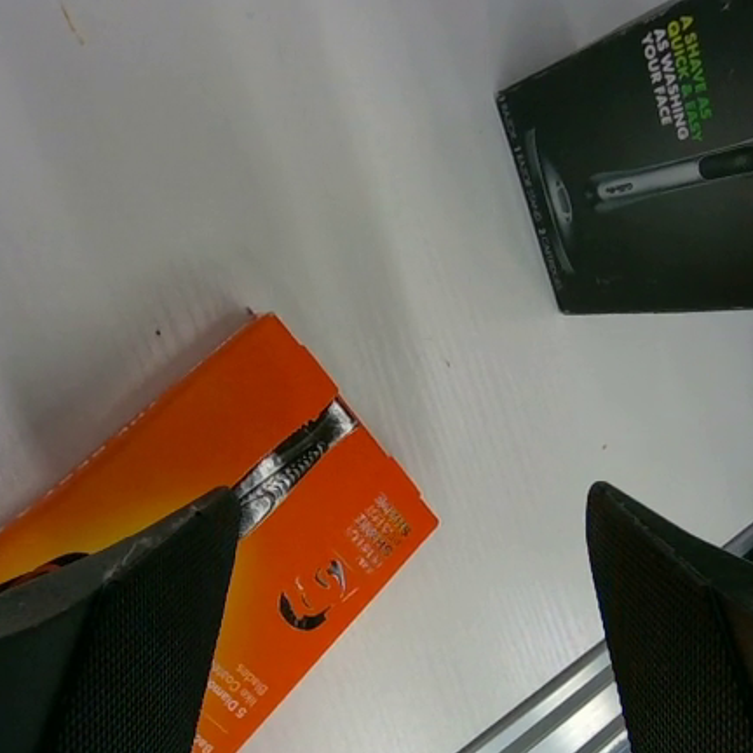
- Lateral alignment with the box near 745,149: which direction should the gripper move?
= right
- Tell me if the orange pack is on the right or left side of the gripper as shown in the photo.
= left
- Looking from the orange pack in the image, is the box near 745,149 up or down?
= up
